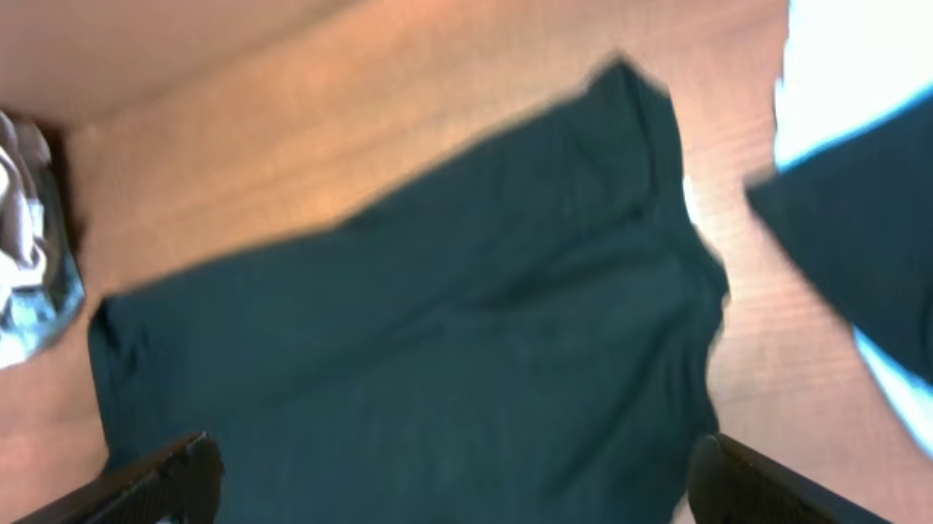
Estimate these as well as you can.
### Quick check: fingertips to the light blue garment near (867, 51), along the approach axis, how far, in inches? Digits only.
12.4

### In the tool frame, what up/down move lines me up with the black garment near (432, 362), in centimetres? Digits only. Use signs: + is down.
18.0

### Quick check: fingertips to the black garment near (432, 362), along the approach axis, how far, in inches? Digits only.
11.6

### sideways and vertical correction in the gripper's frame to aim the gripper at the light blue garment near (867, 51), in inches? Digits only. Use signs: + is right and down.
11.4, -2.7

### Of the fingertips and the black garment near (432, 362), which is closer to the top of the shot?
the black garment near (432, 362)

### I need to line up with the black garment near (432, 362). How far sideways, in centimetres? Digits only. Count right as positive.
-2.0

